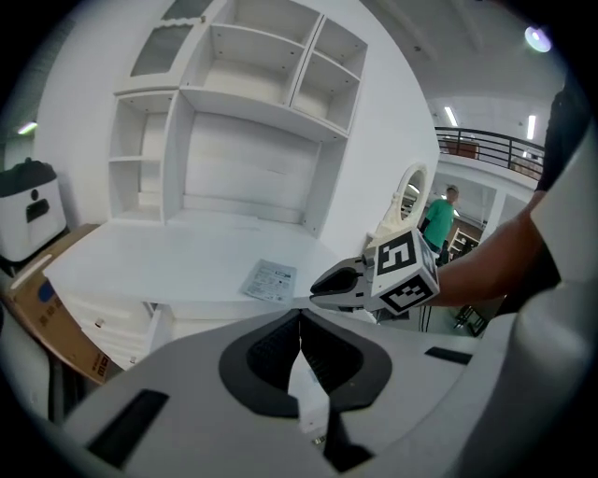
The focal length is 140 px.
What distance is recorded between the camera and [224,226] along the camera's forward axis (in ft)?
1.842

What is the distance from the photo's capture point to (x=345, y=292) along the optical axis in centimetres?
20.7

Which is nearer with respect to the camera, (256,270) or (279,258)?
(256,270)

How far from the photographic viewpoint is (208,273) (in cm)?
30.2

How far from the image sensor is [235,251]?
16.47 inches

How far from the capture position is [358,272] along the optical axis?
8.60 inches

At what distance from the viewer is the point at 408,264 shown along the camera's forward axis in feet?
0.411

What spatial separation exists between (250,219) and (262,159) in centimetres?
32.7

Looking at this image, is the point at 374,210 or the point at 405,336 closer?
the point at 405,336

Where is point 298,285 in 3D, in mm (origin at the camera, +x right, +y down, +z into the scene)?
(1, 120, 358)

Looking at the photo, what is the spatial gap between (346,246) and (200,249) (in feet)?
3.584

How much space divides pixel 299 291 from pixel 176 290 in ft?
0.906

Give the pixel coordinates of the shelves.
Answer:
(271, 66)

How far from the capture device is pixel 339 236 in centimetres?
111.8

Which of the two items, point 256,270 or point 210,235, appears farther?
point 210,235

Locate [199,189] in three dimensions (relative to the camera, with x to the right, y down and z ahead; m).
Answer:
(-0.507, -0.259, 0.619)

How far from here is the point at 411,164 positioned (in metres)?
1.099

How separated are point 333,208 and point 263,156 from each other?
57.0 centimetres
